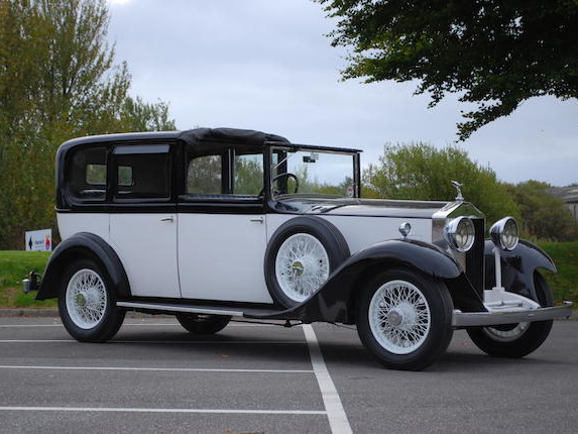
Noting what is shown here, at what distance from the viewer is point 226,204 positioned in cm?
909

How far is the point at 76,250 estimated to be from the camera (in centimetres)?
1021

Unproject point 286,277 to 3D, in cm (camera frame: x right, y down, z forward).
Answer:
(-2, 58, 848)

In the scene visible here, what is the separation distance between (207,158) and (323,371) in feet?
10.7

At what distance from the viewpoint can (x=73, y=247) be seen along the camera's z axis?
33.3ft

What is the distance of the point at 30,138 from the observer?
33.5m

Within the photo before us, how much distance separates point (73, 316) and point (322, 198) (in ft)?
10.7

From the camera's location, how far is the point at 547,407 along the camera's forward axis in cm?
583

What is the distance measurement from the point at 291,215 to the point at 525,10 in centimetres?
1022

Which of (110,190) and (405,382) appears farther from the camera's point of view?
(110,190)

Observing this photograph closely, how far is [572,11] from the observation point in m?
15.8

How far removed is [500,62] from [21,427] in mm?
15244

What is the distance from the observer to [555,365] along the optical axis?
26.8 feet

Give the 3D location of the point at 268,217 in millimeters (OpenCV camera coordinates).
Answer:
(-202, 5, 8772)

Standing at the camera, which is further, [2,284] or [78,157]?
[2,284]

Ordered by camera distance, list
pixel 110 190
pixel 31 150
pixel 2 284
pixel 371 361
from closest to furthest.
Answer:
pixel 371 361, pixel 110 190, pixel 2 284, pixel 31 150

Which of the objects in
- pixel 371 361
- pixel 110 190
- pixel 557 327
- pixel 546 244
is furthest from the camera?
pixel 546 244

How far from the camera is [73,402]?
6.09 m

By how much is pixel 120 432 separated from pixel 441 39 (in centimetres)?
1518

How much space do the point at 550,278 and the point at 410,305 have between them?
31.9ft

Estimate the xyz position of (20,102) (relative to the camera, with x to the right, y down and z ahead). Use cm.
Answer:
(-1061, -453, 3462)

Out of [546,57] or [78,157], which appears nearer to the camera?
[78,157]

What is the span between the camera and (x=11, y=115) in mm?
34433
